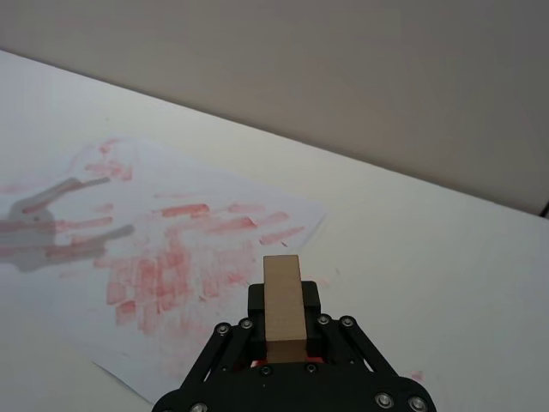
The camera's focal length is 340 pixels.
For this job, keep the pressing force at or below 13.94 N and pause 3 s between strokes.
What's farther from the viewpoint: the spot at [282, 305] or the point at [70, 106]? the point at [70, 106]
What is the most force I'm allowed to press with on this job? The pressing force limit is 13.94 N.
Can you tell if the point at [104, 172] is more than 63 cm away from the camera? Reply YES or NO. NO
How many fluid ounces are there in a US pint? 16 fluid ounces
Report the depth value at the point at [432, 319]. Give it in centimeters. 23.6 cm
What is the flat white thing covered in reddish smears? It is a sheet of paper.
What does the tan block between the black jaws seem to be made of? It seems to be made of wood.
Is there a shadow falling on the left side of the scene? Yes, a grey shadow falls across the left side.
